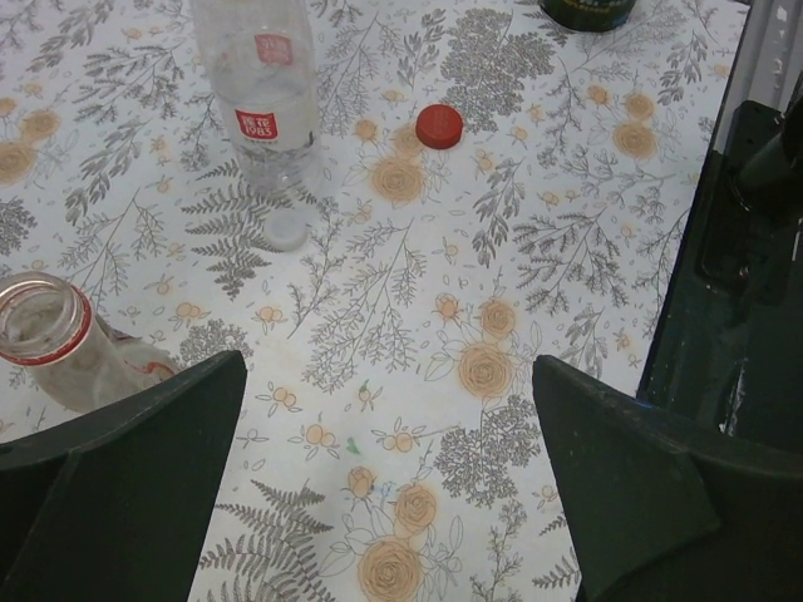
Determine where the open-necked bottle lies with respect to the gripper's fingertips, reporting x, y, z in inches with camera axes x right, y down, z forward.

(-5.7, -0.1, 2.3)

